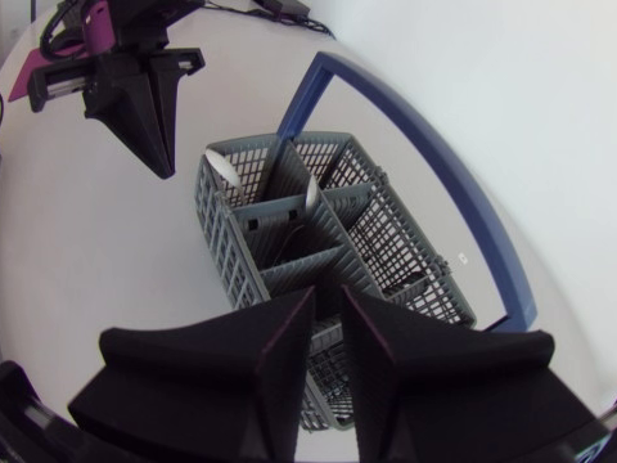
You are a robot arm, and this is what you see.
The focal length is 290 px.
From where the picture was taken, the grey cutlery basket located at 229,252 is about 201 mm away.
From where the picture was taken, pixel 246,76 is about 497 mm away.
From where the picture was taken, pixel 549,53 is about 359 mm away.
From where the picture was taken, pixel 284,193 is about 262 mm away.
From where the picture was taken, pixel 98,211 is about 266 mm away.
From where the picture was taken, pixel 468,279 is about 401 mm away.
